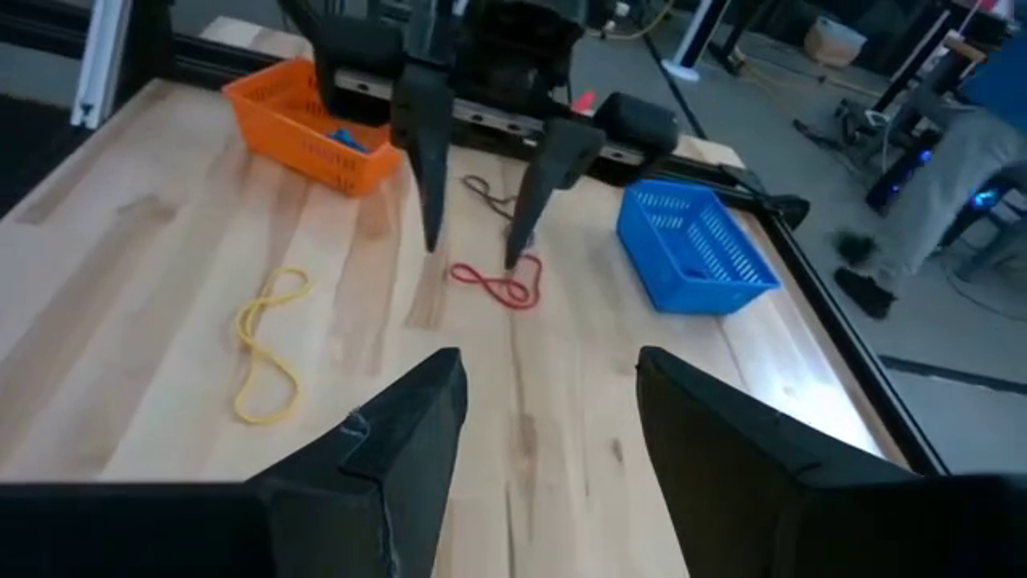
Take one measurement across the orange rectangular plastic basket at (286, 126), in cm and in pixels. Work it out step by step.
Actual span ~ 15.3 cm
Edge pixels: (247, 77), (374, 183)
Apparent span = sqrt((374 - 247)**2 + (183 - 77)**2) = 165 px
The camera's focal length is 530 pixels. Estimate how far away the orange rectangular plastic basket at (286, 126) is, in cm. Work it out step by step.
Depth = focal length * actual span / apparent span = 530 * 15.3 / 165 = 49.1 cm
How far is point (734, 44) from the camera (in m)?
4.080
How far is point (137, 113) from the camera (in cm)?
48.6
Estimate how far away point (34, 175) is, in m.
0.398
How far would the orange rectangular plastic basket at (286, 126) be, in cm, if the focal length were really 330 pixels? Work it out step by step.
Depth = focal length * actual span / apparent span = 330 * 15.3 / 165 = 30.6 cm
